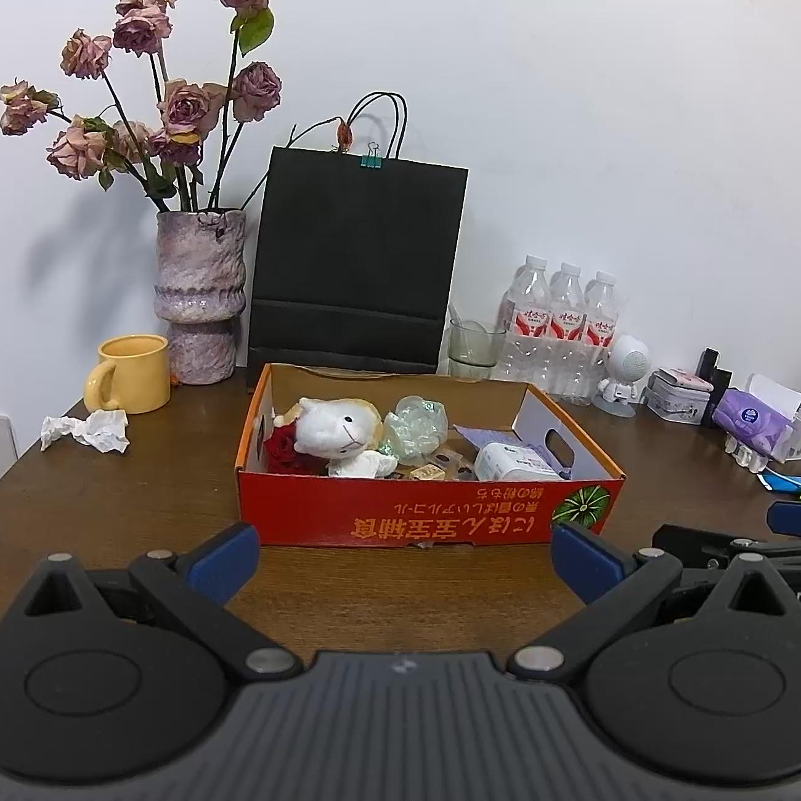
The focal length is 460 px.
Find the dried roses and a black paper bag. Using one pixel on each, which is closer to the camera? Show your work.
Dried roses: pixel (190, 106), depth ~ 35.8 cm
Black paper bag: pixel (355, 265), depth ~ 55.8 cm
Comparison: 35.8 < 55.8
Answer: dried roses
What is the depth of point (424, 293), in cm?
57.4
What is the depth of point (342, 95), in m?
0.548
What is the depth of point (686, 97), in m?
0.559
